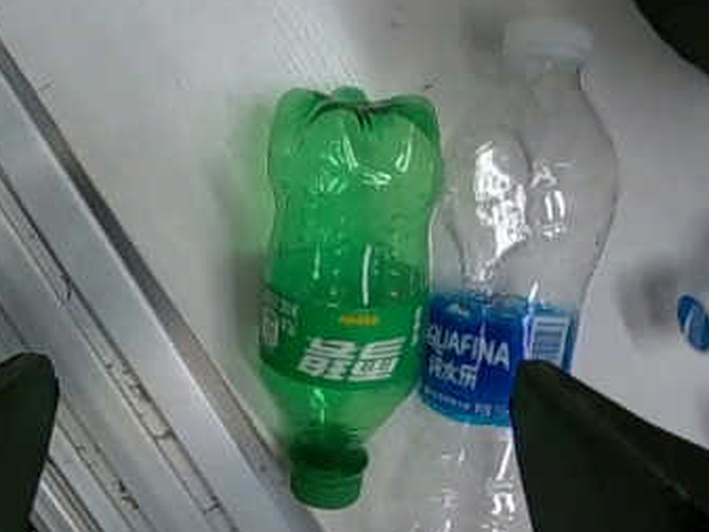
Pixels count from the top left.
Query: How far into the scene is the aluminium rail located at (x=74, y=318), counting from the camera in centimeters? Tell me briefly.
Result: From the viewpoint of this photo, the aluminium rail located at (x=74, y=318) is 32.6 cm away.
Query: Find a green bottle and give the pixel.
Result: (x=346, y=299)
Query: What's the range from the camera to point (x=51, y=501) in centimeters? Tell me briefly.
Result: The camera is separated from point (x=51, y=501) by 32.6 cm.
